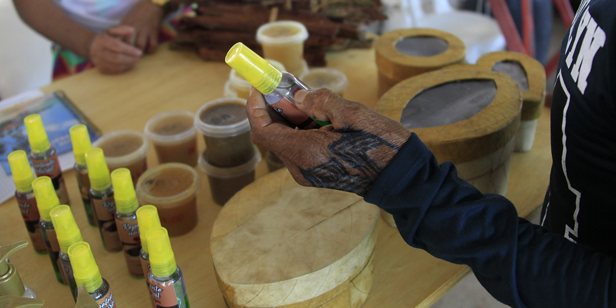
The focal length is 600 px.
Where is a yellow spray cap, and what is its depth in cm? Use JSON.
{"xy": [254, 68], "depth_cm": 49.7}
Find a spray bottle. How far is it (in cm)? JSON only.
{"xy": [127, 218], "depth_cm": 57.0}
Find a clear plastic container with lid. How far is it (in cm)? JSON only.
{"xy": [171, 195], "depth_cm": 65.0}
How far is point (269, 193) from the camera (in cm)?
60.2
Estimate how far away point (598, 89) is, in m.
0.454
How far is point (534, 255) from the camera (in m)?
0.466
